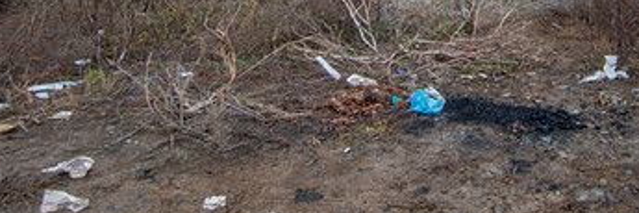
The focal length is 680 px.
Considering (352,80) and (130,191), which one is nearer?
(130,191)

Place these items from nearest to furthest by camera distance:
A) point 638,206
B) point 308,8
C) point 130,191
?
1. point 638,206
2. point 130,191
3. point 308,8

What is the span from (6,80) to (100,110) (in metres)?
0.91

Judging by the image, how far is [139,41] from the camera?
518cm

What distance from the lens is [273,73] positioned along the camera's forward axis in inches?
181

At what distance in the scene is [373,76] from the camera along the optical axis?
4.35 m

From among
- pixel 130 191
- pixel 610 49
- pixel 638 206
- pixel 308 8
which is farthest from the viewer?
pixel 308 8

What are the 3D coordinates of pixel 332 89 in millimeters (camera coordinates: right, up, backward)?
(89, 103, -4172)

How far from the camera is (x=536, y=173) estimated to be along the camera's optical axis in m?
2.83

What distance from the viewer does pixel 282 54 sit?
5.00 meters

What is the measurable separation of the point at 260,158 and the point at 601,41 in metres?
2.82

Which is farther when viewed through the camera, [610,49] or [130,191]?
[610,49]

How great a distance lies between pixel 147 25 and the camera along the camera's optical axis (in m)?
5.44

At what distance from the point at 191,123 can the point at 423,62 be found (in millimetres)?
1711

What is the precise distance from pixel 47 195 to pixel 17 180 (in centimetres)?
24

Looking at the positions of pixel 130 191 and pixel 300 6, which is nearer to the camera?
pixel 130 191

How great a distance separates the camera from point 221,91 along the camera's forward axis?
375 centimetres

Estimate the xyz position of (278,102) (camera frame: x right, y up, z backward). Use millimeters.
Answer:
(-223, 22, -3941)

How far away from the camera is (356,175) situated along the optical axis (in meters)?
2.95

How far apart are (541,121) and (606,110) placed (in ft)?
1.39

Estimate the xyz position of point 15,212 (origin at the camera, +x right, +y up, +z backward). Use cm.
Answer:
(-117, -41, -281)

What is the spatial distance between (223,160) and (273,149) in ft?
0.80

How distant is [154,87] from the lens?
4256mm
